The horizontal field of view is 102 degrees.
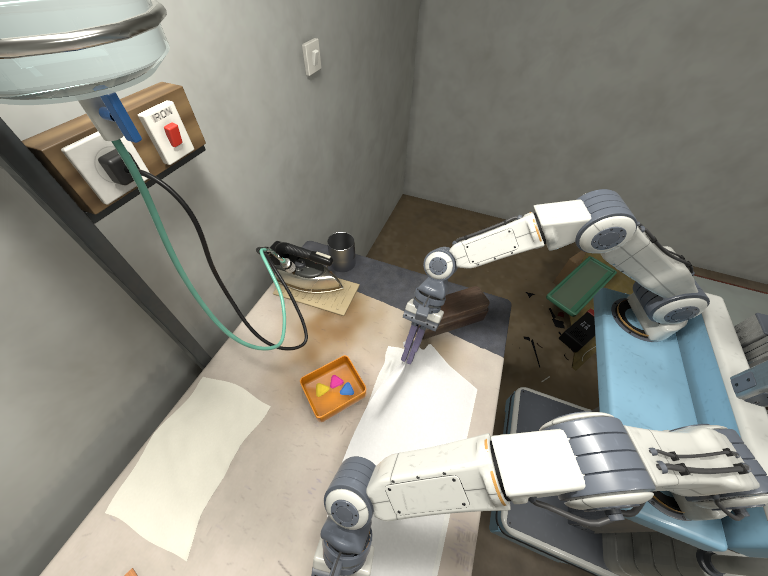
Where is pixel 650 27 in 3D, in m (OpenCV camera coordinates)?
(1.257, -1.229, 1.480)

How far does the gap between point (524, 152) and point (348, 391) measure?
2.019m

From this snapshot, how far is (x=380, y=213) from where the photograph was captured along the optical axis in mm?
2205

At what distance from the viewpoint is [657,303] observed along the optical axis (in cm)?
68.6

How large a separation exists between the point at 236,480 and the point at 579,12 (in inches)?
91.26

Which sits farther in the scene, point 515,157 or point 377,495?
point 515,157

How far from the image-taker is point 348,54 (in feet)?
3.868

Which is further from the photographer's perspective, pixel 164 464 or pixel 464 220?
pixel 464 220

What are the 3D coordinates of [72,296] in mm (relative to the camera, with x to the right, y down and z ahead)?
(-550, 15, 554)

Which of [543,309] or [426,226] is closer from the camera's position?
[543,309]

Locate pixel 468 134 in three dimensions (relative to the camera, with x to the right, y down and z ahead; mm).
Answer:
(571, -1038, 2121)

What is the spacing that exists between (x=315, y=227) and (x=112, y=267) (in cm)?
86.9

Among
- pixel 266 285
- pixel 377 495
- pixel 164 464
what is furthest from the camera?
pixel 266 285

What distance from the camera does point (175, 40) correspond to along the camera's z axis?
1.931 ft

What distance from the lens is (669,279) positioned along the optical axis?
24.61 inches

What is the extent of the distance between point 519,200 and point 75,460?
8.395ft

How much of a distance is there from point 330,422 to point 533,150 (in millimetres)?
2102

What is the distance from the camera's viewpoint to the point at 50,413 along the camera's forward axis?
1.893 ft

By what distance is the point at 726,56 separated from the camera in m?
1.461

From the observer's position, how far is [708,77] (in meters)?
1.530

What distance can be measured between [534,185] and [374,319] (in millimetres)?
1882

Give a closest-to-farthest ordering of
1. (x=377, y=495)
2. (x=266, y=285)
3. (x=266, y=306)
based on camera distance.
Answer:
(x=377, y=495) < (x=266, y=306) < (x=266, y=285)

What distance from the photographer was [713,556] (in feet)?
2.345
